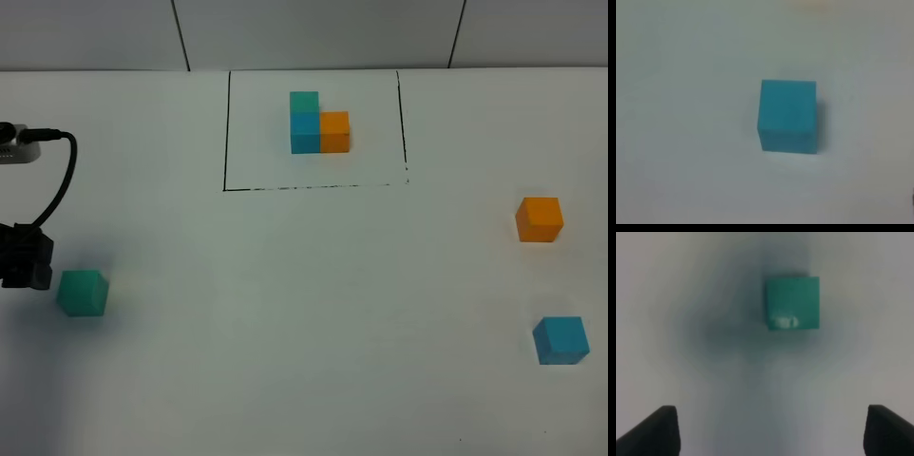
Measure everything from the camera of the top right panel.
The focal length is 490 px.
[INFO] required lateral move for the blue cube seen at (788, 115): Right.
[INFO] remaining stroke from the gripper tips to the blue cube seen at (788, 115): 20.7cm.
